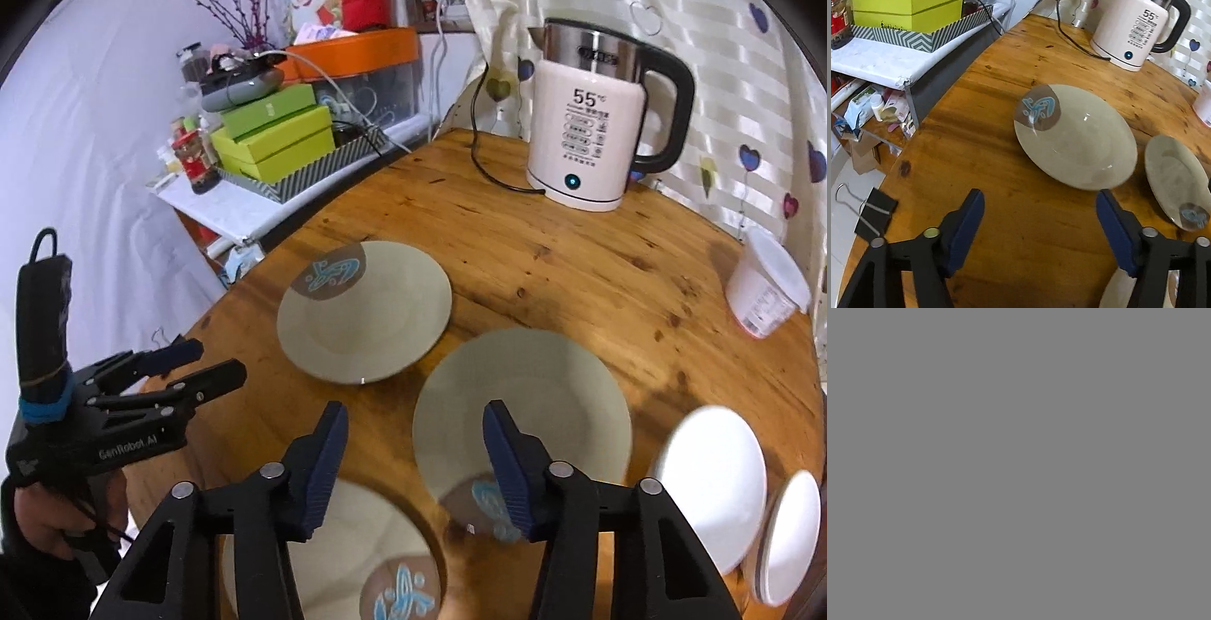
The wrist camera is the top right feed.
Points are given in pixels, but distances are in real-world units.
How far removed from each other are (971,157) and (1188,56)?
29.57 inches

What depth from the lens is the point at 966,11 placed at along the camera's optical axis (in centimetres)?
35.5

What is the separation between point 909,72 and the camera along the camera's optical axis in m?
0.249

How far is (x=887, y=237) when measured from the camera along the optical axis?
133 mm

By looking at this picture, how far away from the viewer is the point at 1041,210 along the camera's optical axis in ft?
0.573

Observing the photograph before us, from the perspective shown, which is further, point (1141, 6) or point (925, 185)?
point (1141, 6)

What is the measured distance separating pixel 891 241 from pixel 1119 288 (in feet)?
0.650

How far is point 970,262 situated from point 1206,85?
593mm

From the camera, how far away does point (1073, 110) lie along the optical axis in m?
0.242

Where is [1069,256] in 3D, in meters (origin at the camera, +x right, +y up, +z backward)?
(0.040, -0.090, -0.154)

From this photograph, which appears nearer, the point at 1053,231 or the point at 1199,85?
the point at 1053,231

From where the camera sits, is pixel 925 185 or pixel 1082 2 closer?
pixel 925 185

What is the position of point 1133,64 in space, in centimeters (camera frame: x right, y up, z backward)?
(25.6, 20.4, -37.3)

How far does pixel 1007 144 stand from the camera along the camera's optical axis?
20.8 centimetres

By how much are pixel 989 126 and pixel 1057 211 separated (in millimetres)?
115

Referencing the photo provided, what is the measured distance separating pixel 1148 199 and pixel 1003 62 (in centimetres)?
28.5

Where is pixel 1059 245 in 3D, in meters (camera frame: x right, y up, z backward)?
(0.032, -0.080, -0.159)

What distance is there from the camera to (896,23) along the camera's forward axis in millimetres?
250

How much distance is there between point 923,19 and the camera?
0.258 m

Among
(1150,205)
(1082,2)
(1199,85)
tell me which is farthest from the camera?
(1199,85)

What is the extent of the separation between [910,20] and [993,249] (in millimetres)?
351

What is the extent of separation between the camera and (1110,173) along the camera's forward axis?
19.4 centimetres

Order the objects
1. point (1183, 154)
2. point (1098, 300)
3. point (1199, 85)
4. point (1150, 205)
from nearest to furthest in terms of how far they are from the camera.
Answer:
point (1098, 300) → point (1150, 205) → point (1183, 154) → point (1199, 85)
